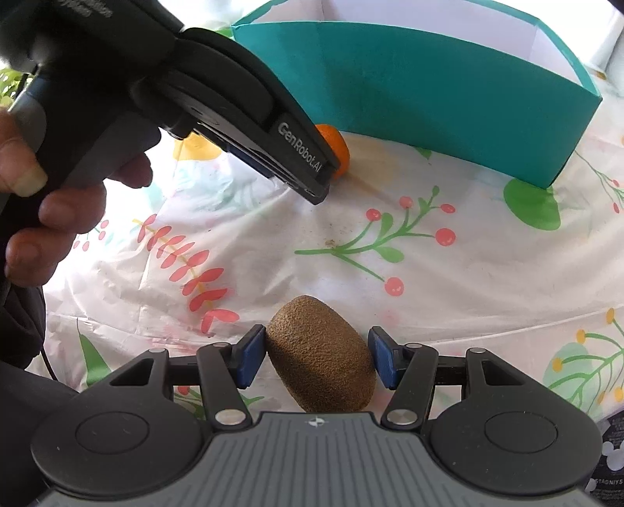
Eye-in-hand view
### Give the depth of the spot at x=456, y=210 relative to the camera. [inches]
That's 7.7 in.

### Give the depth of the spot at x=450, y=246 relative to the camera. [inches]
That's 7.3 in.

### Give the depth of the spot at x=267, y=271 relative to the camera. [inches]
That's 7.7 in.

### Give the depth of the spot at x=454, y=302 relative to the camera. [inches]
That's 6.7 in.

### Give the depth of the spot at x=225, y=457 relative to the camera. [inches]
That's 1.7 in.

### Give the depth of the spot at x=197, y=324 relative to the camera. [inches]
That's 7.3 in.

